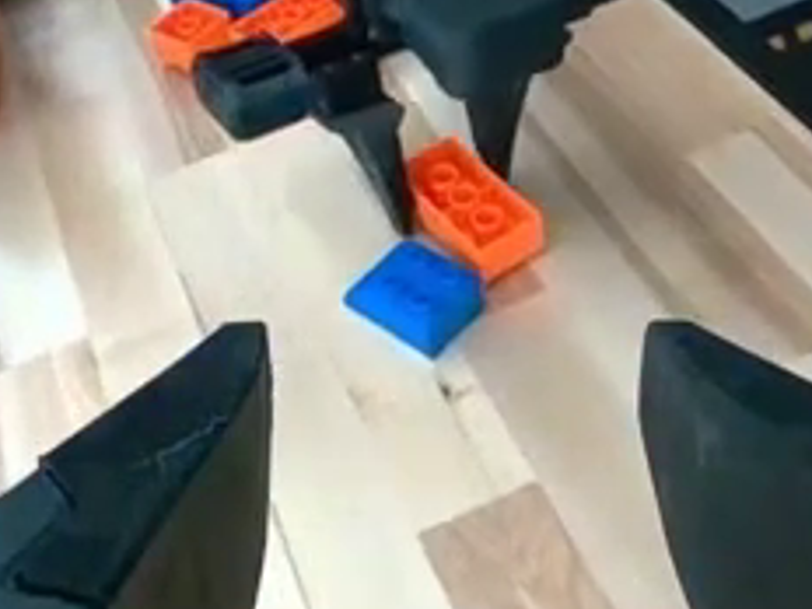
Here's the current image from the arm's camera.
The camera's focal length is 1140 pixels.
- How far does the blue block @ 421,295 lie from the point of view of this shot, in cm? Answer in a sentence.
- From the lens, the blue block @ 421,295 is about 44cm away.
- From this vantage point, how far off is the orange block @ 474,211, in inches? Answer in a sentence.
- The z-distance from the camera to the orange block @ 474,211 is 18in.
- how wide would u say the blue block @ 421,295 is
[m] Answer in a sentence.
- Side to side, the width of the blue block @ 421,295 is about 0.04m.
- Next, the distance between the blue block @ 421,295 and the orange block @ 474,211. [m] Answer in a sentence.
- The estimated distance from the orange block @ 474,211 to the blue block @ 421,295 is 0.05m.
